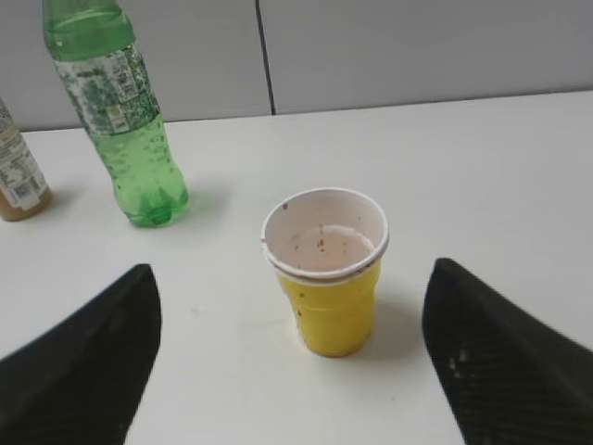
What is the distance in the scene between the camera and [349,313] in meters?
0.25

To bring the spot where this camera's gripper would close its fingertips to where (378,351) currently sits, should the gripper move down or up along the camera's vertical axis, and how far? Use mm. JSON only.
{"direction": "down", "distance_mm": 63}

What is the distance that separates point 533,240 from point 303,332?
185mm

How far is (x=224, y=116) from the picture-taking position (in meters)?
0.57

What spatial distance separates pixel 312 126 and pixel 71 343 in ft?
1.46

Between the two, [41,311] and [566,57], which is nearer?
[41,311]

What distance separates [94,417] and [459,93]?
0.52 meters

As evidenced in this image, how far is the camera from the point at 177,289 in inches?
13.32

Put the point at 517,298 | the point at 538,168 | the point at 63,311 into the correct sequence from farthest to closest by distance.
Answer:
the point at 538,168 > the point at 63,311 > the point at 517,298

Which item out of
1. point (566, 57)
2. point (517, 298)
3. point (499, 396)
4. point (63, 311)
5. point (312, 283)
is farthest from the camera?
point (566, 57)

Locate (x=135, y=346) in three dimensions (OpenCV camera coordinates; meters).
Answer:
(-0.037, 0.032, 0.104)

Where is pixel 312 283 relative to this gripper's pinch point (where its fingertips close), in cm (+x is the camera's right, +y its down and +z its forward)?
(0.8, 1.3, 10.4)

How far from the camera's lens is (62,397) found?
7.3 cm

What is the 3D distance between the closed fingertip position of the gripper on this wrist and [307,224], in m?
0.16

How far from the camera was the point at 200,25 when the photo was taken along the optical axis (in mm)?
502

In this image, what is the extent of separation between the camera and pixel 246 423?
253 millimetres

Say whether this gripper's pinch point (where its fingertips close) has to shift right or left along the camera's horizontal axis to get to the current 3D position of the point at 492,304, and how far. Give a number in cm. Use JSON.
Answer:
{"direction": "right", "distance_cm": 4.1}

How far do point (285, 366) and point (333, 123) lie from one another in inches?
11.93

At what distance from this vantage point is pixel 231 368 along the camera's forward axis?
11.05 inches

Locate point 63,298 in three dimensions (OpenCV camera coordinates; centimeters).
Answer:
(-17.7, 7.0, 34.5)

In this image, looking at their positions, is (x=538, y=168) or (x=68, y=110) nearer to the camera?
(x=538, y=168)

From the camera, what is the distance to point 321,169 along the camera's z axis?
1.445 ft

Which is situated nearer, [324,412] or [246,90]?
[324,412]

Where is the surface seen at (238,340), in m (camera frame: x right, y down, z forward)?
(-0.039, 0.088, 0.296)

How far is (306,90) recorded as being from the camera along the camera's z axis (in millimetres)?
540

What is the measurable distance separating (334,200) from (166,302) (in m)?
0.15

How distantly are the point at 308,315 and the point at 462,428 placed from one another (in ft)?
0.50
